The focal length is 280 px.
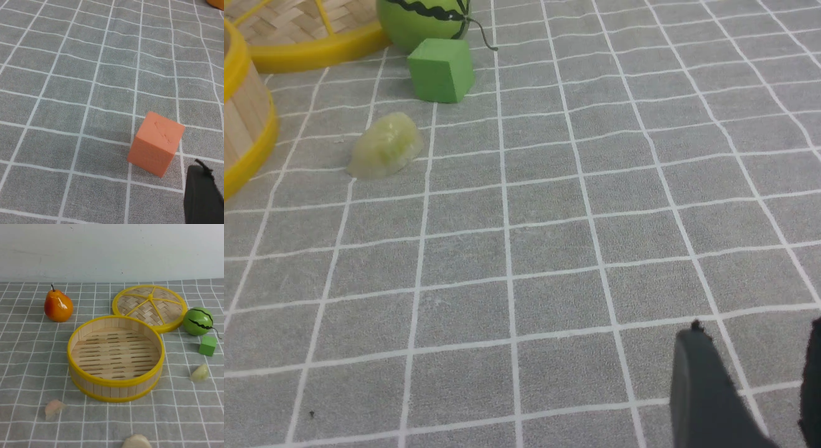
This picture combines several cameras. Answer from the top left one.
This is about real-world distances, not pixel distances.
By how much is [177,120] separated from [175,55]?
128 millimetres

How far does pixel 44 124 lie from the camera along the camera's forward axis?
0.848ft

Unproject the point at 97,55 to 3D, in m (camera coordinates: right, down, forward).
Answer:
(-0.018, -0.071, 0.352)

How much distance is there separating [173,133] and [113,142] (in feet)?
0.19

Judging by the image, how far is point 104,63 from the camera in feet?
1.12

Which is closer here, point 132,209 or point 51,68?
point 132,209

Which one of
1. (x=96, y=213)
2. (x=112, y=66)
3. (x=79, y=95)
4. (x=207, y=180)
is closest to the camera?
(x=207, y=180)

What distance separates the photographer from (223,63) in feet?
1.29

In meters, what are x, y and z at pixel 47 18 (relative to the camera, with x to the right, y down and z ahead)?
(-0.088, -0.128, 0.391)

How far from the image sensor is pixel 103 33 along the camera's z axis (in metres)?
0.39

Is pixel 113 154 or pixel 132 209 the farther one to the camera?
pixel 113 154

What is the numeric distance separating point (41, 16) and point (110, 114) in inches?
7.79

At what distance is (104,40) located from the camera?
0.38 metres

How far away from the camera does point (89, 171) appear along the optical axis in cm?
23.1

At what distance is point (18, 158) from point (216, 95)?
0.24 meters

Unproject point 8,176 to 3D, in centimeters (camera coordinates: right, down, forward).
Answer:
(-7.8, 4.9, 21.5)

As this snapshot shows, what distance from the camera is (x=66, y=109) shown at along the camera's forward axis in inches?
10.86

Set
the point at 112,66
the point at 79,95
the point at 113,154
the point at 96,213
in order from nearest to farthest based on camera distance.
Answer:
1. the point at 96,213
2. the point at 113,154
3. the point at 79,95
4. the point at 112,66

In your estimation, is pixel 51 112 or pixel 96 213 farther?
pixel 51 112

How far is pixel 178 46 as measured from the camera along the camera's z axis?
1.330 ft

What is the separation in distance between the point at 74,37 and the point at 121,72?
8.5 centimetres

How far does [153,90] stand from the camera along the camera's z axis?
32.4cm

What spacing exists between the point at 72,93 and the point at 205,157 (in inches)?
5.78
